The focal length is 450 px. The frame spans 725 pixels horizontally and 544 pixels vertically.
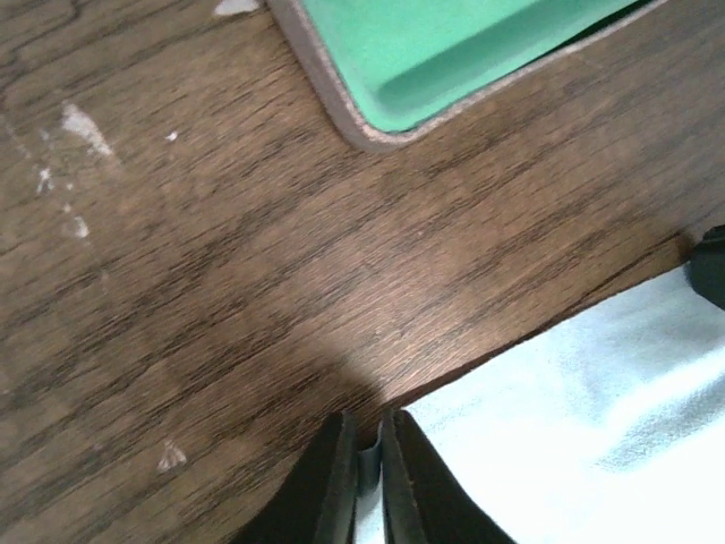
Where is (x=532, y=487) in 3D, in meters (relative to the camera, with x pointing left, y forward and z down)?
(-0.042, 0.111, 0.053)

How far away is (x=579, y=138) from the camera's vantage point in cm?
10.7

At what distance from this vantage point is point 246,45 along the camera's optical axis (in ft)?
0.277

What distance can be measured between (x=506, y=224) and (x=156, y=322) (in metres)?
0.078

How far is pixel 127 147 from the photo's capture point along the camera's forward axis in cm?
8.1

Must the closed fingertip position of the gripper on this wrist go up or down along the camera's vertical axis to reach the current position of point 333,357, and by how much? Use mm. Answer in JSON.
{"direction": "up", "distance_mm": 17}

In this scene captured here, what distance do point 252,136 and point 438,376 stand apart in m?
0.066

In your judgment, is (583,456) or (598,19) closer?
(598,19)

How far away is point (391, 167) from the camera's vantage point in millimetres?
95

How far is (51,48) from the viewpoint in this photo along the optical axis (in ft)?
0.249

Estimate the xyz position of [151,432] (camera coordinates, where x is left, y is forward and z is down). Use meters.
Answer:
(0.042, 0.087, 0.031)

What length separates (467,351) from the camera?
10.4 centimetres

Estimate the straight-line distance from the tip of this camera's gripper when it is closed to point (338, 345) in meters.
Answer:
0.021

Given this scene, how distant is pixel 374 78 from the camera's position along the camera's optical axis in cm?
9.0

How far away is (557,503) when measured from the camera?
11.3 centimetres

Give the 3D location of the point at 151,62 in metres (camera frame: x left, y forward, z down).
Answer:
(0.039, 0.080, -0.039)

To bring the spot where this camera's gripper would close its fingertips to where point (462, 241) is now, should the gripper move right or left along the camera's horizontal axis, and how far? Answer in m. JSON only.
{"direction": "right", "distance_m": 0.021}

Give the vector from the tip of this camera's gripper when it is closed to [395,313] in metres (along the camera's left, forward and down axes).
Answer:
(-0.006, 0.003, -0.026)

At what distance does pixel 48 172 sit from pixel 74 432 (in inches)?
1.89

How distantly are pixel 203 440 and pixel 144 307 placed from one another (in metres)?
0.029

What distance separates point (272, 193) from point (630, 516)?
0.126 meters

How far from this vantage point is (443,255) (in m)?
0.100

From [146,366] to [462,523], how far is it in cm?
6.4
